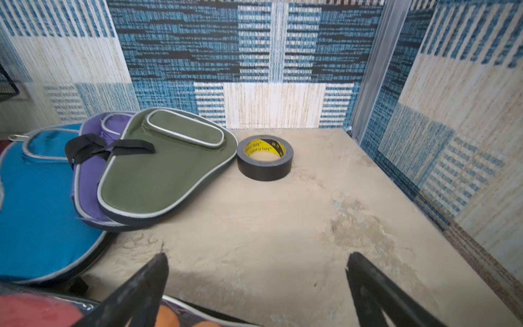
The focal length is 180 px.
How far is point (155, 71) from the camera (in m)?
0.422
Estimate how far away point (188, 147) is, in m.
0.326
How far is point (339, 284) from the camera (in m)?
0.198
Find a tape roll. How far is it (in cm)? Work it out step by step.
Location: (260, 170)
Endpoints: (237, 158), (292, 158)
Size in pixels = 292 - 237 = 55 px
True size: about 9.7 cm
Depth = focal length * true size / size in pixels = 180 * 9.7 / 55 = 31.7 cm
